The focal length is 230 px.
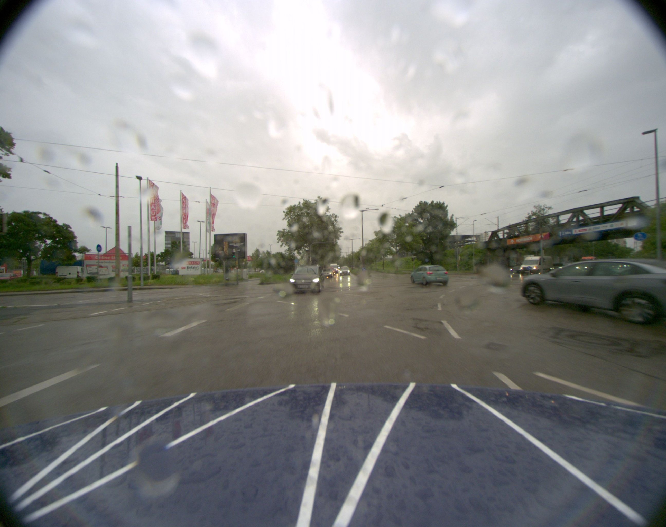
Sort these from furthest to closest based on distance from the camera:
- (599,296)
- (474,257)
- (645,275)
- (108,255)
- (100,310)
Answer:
(474,257), (108,255), (100,310), (599,296), (645,275)

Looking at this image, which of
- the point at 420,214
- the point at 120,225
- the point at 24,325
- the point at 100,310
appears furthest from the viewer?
the point at 420,214

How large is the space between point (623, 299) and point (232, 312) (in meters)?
11.2

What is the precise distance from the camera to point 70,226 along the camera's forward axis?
30.0 m

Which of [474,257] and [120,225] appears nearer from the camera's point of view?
[120,225]

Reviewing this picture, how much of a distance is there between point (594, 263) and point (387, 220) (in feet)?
254

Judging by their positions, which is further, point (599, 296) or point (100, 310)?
point (100, 310)

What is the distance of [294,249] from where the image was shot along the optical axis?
41.7 m

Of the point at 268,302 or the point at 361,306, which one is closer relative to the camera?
the point at 361,306

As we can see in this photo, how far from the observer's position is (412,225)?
5296cm

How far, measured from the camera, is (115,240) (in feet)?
63.2

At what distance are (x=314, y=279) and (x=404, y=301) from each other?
519cm

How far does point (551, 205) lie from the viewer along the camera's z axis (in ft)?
230

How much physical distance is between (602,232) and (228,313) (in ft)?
135

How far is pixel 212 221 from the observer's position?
99.5 feet

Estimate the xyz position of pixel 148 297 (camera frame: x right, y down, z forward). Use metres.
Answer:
(-10.60, 1.81, 13.33)

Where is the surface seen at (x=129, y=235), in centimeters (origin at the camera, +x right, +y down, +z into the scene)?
(-951, -142, 1089)

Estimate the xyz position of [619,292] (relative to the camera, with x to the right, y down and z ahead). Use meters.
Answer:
(7.28, 0.67, 5.97)

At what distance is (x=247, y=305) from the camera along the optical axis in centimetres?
988

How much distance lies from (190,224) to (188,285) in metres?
15.5

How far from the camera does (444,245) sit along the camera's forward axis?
56.6 meters

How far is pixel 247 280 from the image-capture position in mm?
27663

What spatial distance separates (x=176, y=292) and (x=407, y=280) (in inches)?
764
